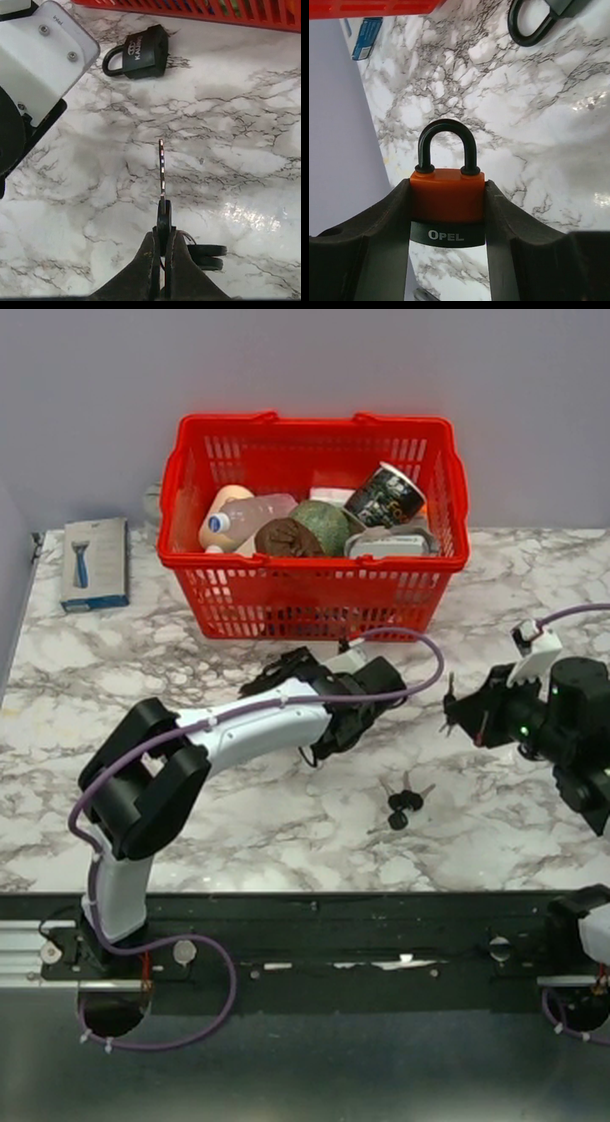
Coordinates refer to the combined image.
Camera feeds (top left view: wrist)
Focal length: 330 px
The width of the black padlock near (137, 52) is 53 millimeters.
